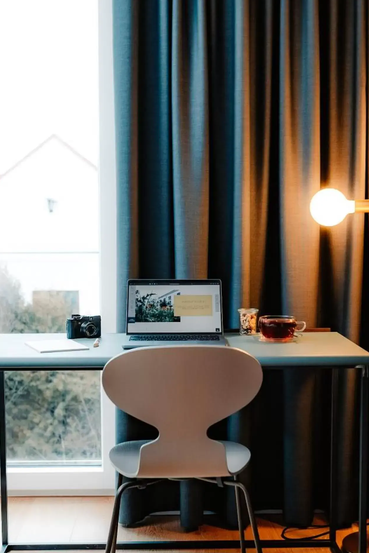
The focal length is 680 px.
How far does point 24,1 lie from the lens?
2.66m

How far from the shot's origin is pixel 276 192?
2506 millimetres

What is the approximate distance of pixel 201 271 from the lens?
94.5 inches

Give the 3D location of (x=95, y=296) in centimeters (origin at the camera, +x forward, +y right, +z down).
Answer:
(271, -35, 8)

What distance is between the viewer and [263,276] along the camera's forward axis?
2.50 meters

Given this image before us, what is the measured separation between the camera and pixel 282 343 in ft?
6.96

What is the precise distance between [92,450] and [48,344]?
0.82 m

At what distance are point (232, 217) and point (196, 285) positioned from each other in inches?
12.7

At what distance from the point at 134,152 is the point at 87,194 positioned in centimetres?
36

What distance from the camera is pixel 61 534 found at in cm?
235

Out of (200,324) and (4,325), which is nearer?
(200,324)

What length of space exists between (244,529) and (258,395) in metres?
0.50

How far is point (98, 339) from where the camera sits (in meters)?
2.21

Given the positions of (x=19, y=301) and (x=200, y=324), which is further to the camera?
(x=19, y=301)

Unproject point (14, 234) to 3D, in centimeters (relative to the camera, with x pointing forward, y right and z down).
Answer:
(268, -67, -16)

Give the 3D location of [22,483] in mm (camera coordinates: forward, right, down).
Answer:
(2684, -649, 833)

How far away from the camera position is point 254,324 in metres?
2.30

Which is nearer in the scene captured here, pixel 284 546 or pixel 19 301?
pixel 284 546

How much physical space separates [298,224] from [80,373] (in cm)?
104

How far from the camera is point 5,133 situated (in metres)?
2.67

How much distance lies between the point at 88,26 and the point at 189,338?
1.32 metres
